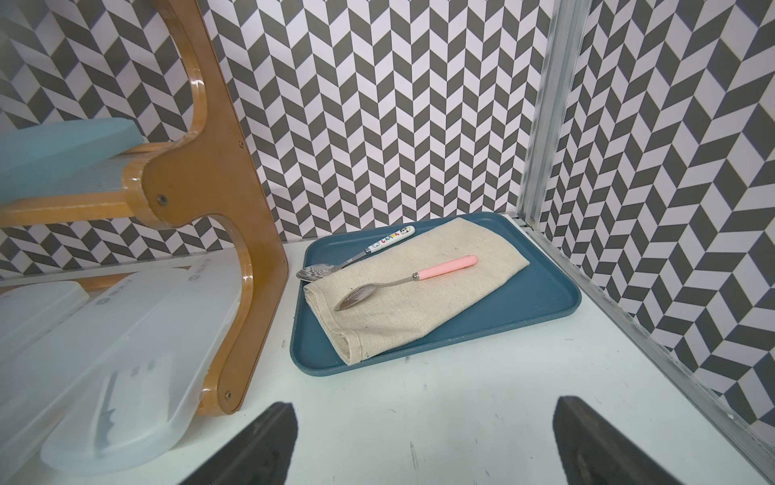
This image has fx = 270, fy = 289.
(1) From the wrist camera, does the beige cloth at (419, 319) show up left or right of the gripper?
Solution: Right
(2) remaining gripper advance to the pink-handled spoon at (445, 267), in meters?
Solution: 0.232 meters
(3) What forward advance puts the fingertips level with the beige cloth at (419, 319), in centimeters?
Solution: 15.9 centimeters
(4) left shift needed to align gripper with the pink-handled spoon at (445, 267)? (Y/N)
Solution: N
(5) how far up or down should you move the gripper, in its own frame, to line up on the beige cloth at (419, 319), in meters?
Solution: Down 0.097 meters
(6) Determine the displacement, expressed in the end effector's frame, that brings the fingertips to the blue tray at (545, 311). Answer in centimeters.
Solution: Right 15.7 centimeters, down 10.2 centimeters, forward 17.9 centimeters
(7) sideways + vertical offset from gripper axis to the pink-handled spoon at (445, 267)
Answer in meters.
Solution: Right 0.054 meters, down 0.082 meters
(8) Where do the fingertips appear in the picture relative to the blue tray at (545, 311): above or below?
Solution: Below
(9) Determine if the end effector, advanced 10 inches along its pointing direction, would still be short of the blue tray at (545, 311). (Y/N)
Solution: N
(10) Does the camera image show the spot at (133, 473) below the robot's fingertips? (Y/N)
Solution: Y
